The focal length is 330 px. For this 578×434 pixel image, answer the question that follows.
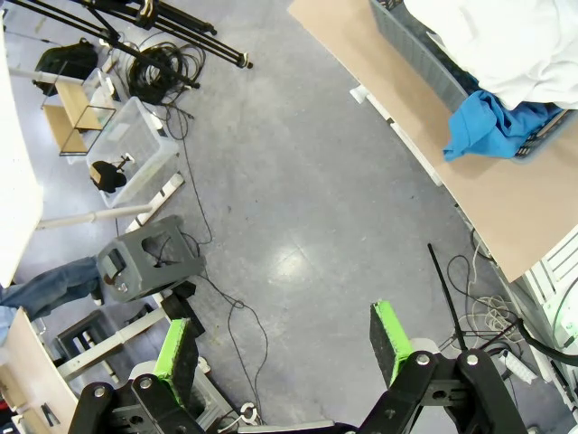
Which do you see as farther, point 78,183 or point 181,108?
point 78,183

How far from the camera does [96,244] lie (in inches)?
77.14

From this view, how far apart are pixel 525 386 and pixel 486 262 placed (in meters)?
0.732

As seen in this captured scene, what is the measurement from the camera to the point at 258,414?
1.686 meters

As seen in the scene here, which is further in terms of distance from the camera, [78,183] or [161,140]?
[78,183]

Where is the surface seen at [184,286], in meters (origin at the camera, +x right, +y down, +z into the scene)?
(-0.561, 0.361, 1.667)

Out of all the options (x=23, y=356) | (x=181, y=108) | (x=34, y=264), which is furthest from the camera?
(x=34, y=264)

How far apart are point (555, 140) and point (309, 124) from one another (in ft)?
3.574

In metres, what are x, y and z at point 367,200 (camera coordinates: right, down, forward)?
(0.327, -0.078, 1.347)

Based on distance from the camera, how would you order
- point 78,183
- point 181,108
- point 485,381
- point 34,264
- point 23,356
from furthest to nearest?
point 34,264 > point 78,183 > point 181,108 > point 23,356 > point 485,381

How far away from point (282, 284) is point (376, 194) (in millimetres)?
600

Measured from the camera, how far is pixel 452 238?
1253 millimetres

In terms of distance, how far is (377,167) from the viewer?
4.313ft

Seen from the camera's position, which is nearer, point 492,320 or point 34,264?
point 492,320

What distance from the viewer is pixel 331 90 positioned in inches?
52.24

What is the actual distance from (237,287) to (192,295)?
0.967ft

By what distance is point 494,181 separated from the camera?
42.9cm

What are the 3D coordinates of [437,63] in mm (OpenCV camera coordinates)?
(172, -179, 323)

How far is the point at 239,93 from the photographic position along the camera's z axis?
1459 mm

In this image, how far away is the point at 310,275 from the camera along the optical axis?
1.470 metres

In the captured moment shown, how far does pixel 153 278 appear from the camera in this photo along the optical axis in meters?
1.340

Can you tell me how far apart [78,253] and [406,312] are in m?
2.197

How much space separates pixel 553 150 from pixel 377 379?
1.380 m
